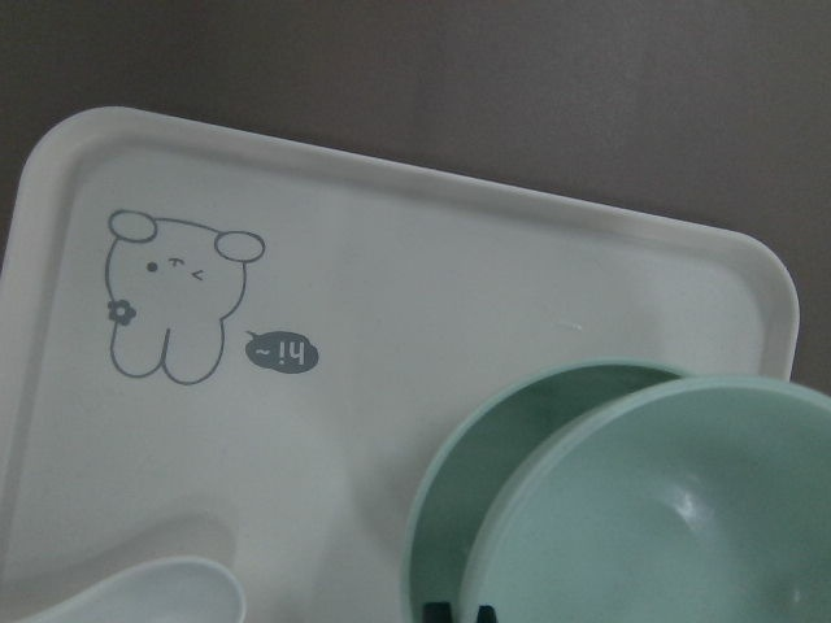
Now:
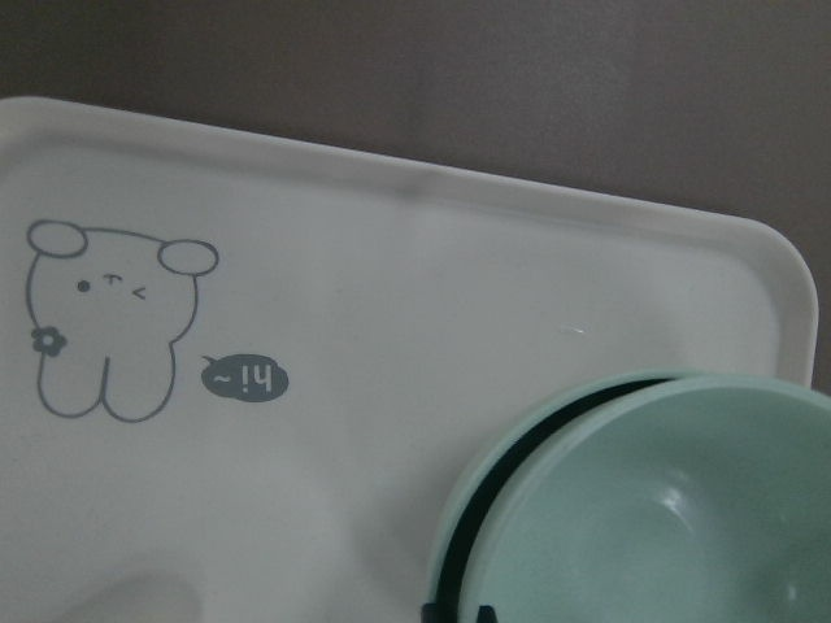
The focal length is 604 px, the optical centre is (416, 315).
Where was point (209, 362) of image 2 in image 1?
[252, 337]
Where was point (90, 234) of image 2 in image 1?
[159, 223]
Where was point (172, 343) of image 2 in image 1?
[222, 319]
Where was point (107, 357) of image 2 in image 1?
[168, 328]
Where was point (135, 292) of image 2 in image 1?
[194, 274]
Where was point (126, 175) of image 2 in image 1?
[191, 175]
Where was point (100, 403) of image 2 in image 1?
[160, 366]
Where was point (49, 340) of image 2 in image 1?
[122, 311]
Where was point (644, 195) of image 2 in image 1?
[644, 207]
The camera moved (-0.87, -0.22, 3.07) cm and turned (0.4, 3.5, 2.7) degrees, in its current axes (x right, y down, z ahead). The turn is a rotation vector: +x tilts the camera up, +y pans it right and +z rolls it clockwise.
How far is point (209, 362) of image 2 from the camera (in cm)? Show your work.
Match in image 1: (252, 337)
Lens distortion: small
With the camera's turn undone = (252, 337) rotated by (-0.4, -3.5, -2.7) degrees = (213, 350)
Shift in y = 350 − 362 = -12 px
Pixels from centre = 350 − 315 = 35 px
Depth = (focal length × move down − pixels from centre × move ahead) / shift = (604 × (-0.22) − 35 × 3.07) / (-12) = (-132.88 − 107.45) / (-12) = -240.33 / (-12) = 20.0 cm
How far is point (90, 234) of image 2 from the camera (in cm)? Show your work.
Match in image 1: (159, 223)
Lens distortion: small
With the camera's turn undone = (159, 223) rotated by (-0.4, -3.5, -2.7) degrees = (110, 238)
Shift in x = 110 − 90 = 20 px
Pixels from centre = 110 − 416 = -306 px
Depth = (focal length × move right − pixels from centre × move ahead) / shift = (604 × (-0.87) − (-306) × 3.07) / 20 = (-525.48 − (-939.42)) / 20 = 413.94 / 20 = 20.7 cm
